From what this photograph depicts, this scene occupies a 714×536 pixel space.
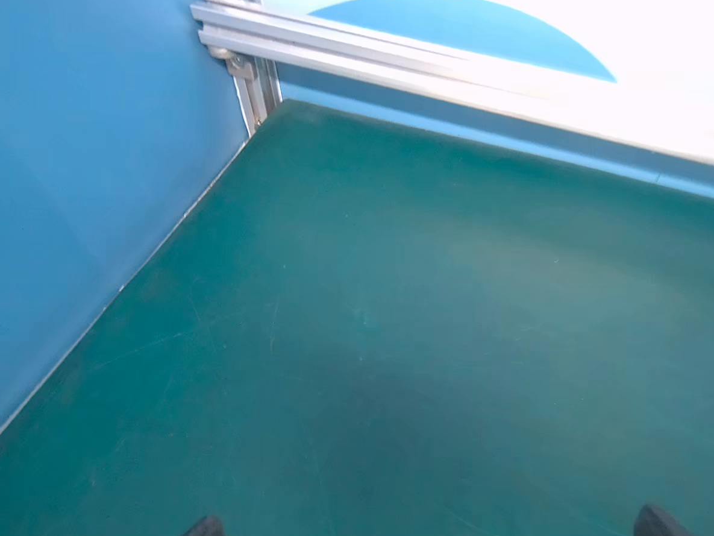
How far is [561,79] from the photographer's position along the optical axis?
31.7cm

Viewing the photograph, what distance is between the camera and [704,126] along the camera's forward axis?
288mm

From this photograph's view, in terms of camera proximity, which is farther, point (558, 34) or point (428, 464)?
point (558, 34)

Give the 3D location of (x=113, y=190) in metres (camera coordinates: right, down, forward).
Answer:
(-0.180, -0.054, 0.348)

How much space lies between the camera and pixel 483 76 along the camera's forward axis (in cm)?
32.7

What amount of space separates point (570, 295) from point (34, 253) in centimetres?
37.7

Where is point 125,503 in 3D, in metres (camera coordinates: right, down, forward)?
(-0.119, 0.116, 0.234)

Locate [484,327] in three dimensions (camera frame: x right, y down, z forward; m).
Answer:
(0.094, 0.041, 0.282)

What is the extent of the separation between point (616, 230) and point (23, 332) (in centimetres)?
45.3

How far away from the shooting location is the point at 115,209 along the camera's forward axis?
0.351 metres

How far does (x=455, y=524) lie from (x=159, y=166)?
1.132 feet

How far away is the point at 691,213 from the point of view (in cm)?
34.2

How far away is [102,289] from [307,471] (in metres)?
0.213

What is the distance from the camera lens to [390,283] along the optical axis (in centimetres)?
31.0

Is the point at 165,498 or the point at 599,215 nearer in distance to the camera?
the point at 165,498

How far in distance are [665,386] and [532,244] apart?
0.459ft

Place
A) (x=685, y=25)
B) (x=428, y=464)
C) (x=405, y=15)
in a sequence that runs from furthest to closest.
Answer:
1. (x=405, y=15)
2. (x=685, y=25)
3. (x=428, y=464)

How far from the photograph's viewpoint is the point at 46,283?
31.4 centimetres

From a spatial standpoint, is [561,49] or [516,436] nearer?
[516,436]

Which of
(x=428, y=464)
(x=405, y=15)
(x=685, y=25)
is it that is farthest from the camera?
(x=405, y=15)

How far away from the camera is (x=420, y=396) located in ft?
0.839

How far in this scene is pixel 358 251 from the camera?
329mm

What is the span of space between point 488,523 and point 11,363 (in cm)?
30.5
